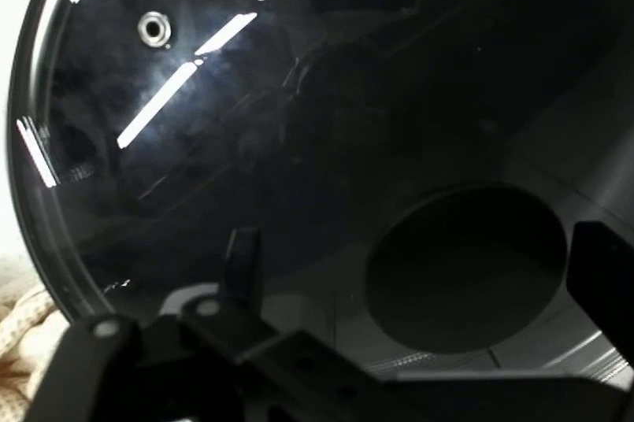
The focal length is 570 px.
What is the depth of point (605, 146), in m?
0.266
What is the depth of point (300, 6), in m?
0.233
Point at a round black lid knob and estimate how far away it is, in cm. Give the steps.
Location: (466, 268)
Edges: (372, 317), (561, 223)
Span in pixels = sqrt((561 - 372)^2 + (317 - 223)^2) = 211 px
Actual span: about 5.7 cm
Distance = focal length * actual span / span in pixels = 570 * 5.7 / 211 = 15.4 cm
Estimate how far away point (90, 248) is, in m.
0.225
